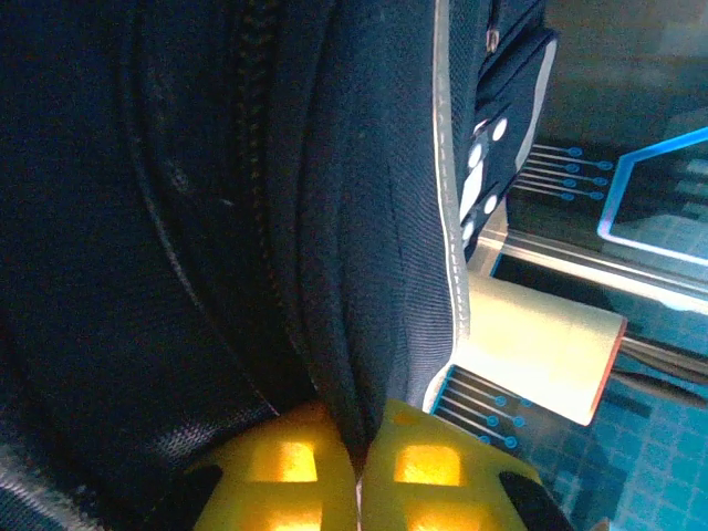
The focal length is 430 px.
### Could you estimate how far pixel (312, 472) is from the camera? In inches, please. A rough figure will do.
3 in

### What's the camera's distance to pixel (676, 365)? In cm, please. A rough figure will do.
50 cm

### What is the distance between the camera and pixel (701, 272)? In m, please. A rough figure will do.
0.67 m

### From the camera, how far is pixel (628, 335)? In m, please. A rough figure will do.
0.50 m

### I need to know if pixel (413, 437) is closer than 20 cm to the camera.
yes

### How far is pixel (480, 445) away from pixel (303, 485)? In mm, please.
29 mm

